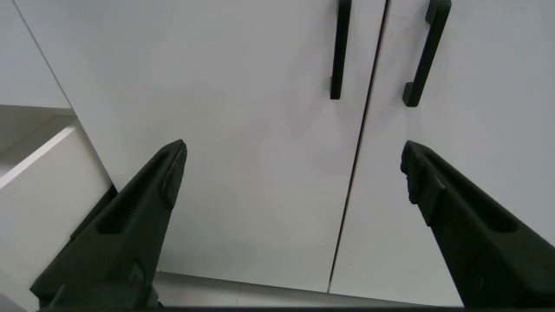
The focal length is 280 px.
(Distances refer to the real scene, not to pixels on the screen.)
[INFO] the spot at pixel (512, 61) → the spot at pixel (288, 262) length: 509 mm.
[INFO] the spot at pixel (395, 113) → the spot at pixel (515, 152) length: 181 mm.
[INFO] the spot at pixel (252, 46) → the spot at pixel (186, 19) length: 76 mm.
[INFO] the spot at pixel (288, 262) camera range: 614 mm.
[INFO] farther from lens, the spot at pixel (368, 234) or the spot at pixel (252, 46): The spot at pixel (368, 234).
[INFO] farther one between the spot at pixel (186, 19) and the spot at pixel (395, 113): The spot at pixel (395, 113).
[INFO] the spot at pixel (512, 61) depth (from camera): 304 mm.
